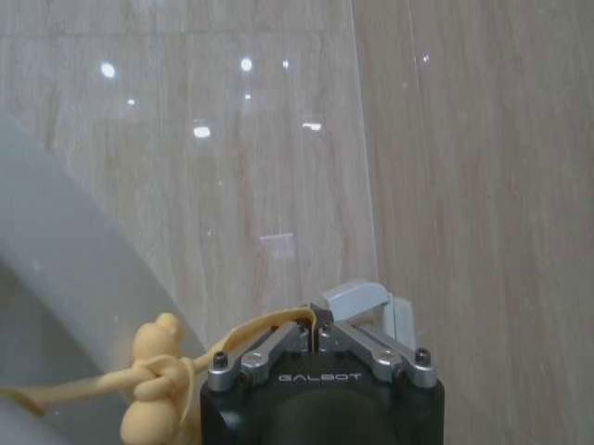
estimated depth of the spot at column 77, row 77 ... 22.6 in.
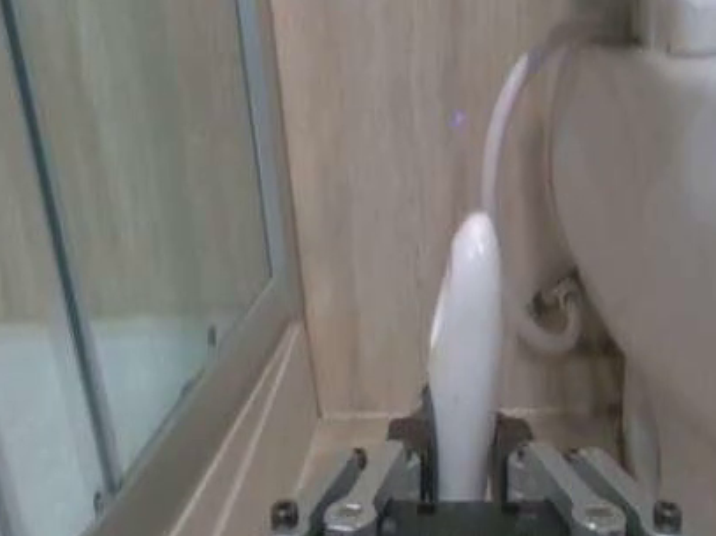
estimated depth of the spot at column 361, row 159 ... 28.4 in.
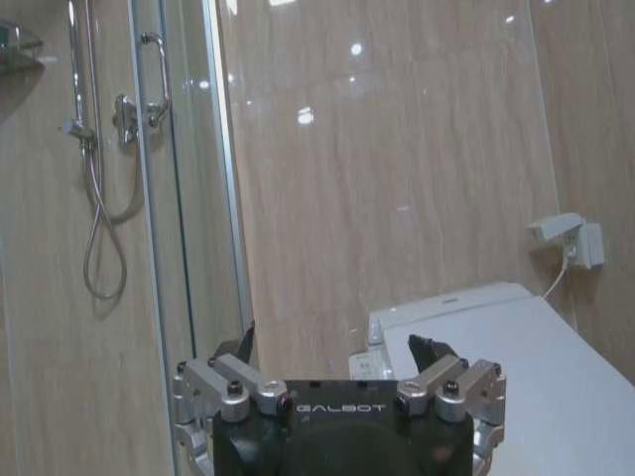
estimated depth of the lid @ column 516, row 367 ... 23.7 in.
